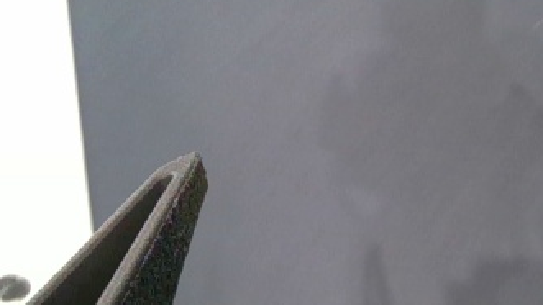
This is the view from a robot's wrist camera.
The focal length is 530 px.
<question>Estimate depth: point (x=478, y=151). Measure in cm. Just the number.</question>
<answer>29.1</answer>
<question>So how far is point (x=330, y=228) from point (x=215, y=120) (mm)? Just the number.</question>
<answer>106</answer>
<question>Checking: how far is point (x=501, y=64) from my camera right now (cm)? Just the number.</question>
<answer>29.4</answer>
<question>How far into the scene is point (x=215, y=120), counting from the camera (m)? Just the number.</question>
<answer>0.360</answer>
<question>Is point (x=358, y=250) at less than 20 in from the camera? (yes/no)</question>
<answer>yes</answer>
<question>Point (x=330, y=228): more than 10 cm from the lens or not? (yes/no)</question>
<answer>yes</answer>
